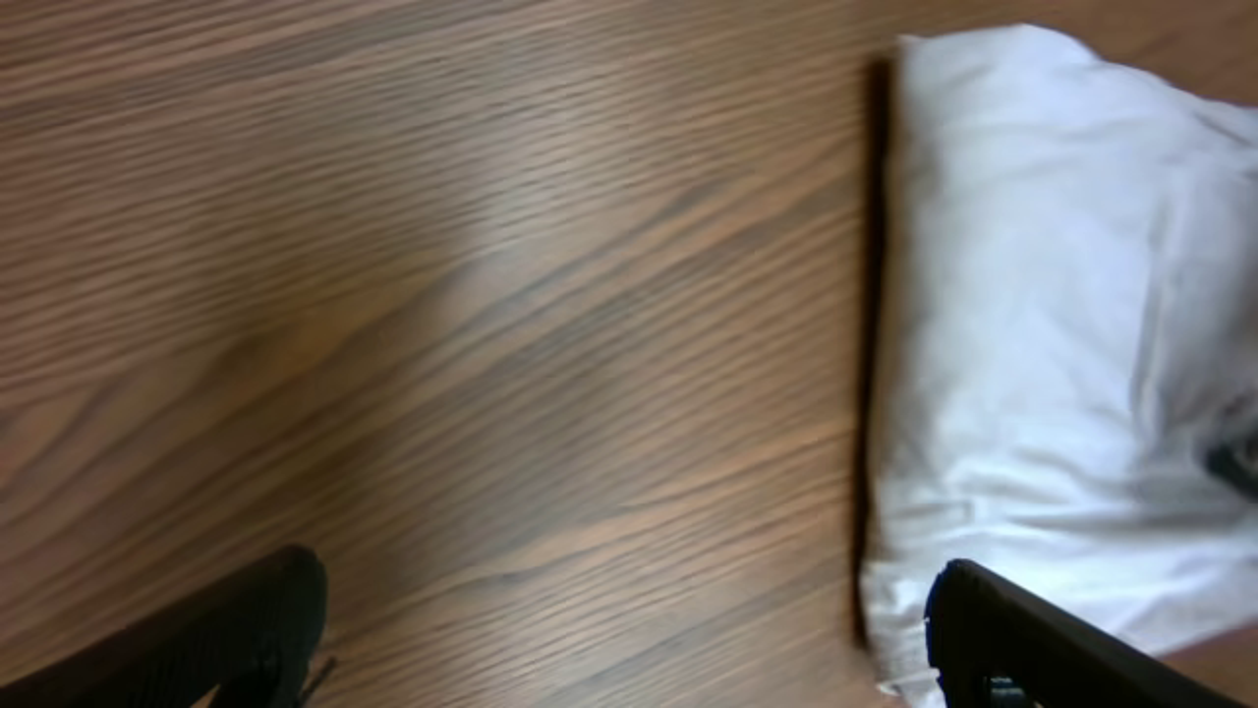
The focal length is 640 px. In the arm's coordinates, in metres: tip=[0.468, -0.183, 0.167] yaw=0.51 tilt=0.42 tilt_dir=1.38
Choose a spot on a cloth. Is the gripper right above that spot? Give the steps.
Cloth: pixel (1068, 325)
Where the gripper would land: (514, 381)
Gap right in the image ≈ 0.249 m
Gap up in the image ≈ 0.020 m
Image right, in the arm's axes = (cos(yaw), sin(yaw)) = (cos(0.51), sin(0.51)) = (0.873, 0.488)
Image up, in the arm's axes = (-sin(yaw), cos(yaw)) = (-0.488, 0.873)
Move = gap right · image right + gap up · image up = 0.249 · (0.873, 0.488) + 0.020 · (-0.488, 0.873) = (0.208, 0.139) m
Goal = tip + move = (0.468, -0.183) + (0.208, 0.139) = (0.676, -0.044) m
Distance to move = √(0.208² + 0.139²) = 0.250 m
Lined up (within 0.02 m)? 0.250 ≥ 0.02, so no
